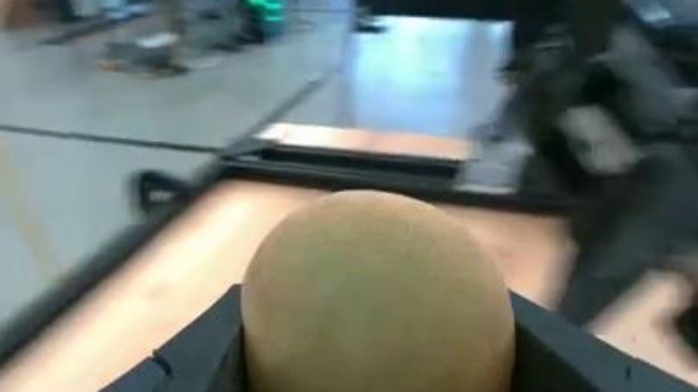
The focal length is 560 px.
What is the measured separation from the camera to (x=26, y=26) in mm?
5932

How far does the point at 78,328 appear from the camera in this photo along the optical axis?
445 mm

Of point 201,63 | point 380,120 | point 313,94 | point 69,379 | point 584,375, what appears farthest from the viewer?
point 201,63

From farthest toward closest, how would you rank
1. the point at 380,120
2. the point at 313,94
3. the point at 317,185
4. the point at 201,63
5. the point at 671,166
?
1. the point at 201,63
2. the point at 313,94
3. the point at 380,120
4. the point at 317,185
5. the point at 671,166

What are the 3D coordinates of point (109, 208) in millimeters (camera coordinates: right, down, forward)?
(-1071, 55, 2443)

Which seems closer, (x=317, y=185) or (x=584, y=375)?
(x=584, y=375)

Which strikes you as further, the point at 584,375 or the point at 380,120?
the point at 380,120

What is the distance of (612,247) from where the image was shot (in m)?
0.17

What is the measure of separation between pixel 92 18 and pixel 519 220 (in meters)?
6.24

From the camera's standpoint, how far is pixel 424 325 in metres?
0.08

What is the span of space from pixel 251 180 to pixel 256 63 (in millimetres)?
3929

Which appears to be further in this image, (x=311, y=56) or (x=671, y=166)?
(x=311, y=56)

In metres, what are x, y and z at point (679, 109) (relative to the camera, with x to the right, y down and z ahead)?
(0.100, -0.026, 0.173)

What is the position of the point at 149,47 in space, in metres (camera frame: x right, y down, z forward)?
(-1.635, -1.211, 4.509)

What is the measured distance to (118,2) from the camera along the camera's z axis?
17.081 feet

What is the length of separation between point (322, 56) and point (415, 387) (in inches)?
179.87

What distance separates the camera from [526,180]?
59.1 centimetres

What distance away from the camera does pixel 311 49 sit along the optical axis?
4.68 metres

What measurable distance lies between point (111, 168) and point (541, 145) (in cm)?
291.1

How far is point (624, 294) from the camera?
15.8cm

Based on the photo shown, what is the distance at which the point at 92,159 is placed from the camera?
115.09 inches

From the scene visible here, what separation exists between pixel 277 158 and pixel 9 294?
169.4cm

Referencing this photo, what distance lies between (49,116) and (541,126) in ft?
13.00
